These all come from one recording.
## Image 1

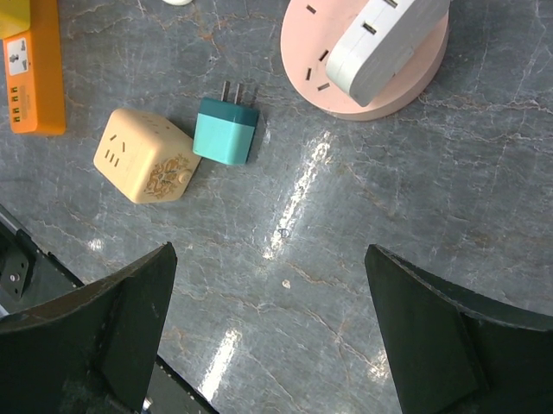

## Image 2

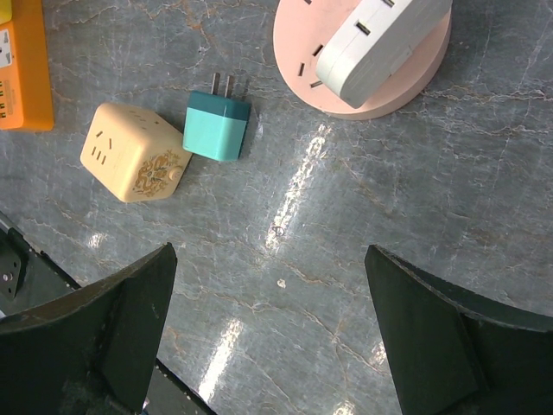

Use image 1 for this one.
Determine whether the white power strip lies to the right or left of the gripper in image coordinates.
Right

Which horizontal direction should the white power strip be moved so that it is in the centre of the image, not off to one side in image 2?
Left

